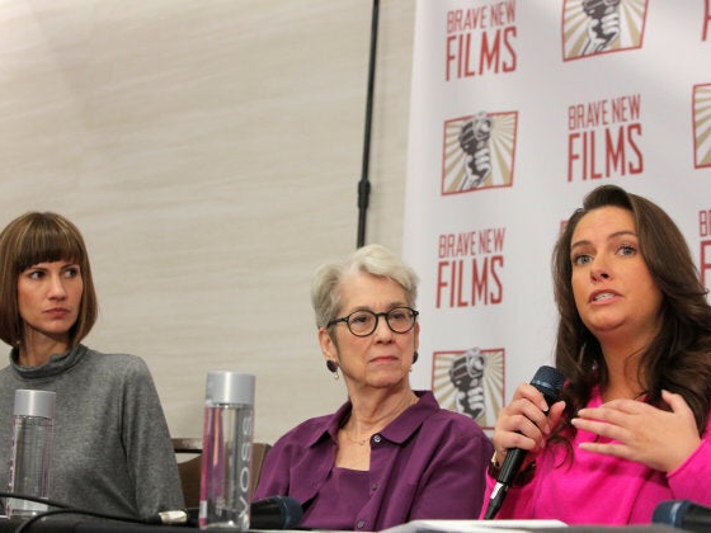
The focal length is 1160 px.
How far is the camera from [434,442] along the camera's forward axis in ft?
8.85

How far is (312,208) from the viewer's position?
4.14 meters

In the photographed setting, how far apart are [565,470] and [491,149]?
53.2 inches

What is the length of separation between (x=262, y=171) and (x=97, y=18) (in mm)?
1206

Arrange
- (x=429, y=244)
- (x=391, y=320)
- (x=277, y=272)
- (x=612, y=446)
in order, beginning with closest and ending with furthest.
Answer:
(x=612, y=446)
(x=391, y=320)
(x=429, y=244)
(x=277, y=272)

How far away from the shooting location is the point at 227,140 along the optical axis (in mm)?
4417

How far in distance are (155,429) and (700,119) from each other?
1674mm

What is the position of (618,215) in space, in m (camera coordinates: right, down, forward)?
(0.57, -0.11, 2.52)

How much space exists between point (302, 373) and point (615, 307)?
183 cm

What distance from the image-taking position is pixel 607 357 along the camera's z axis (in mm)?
2508

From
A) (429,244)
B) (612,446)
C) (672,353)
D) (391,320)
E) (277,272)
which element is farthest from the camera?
(277,272)

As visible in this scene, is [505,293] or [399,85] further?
[399,85]

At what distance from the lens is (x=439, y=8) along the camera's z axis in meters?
3.65

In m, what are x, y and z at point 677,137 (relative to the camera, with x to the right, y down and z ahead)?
(0.86, -0.35, 3.10)

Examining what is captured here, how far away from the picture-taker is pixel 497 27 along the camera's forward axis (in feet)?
11.6

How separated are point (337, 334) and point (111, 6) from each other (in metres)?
2.54

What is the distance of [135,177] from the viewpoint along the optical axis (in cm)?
465

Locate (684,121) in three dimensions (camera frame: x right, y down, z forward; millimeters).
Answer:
(883, -389, 3101)

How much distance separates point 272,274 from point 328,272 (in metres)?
1.24

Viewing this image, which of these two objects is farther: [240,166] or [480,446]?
[240,166]

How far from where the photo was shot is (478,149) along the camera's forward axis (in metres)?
3.50

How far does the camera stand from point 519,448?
2147 millimetres

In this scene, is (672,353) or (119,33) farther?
(119,33)
